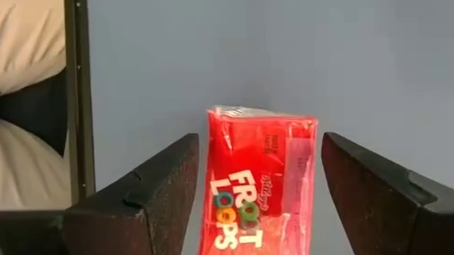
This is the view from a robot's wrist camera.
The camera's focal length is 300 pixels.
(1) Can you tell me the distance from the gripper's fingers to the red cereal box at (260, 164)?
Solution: Close to 0.7 cm.
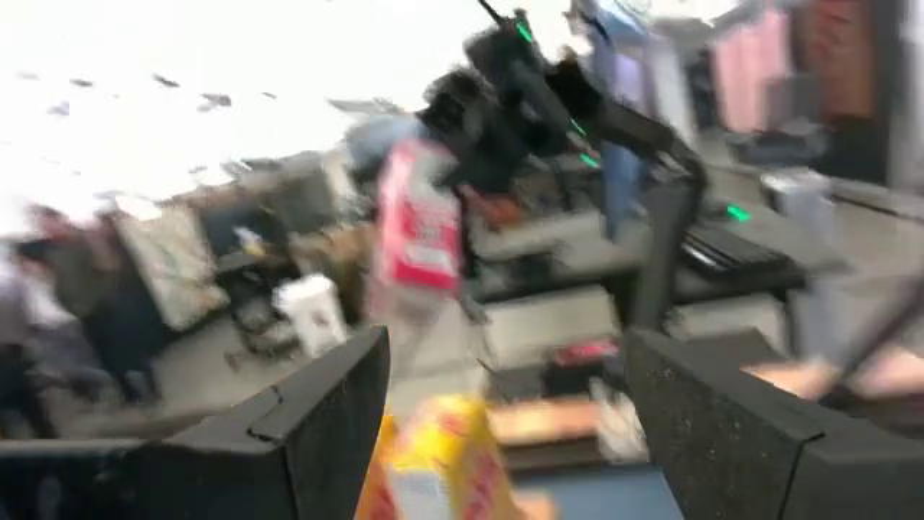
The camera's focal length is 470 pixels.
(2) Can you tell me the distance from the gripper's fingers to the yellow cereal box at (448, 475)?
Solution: Close to 17.9 cm.
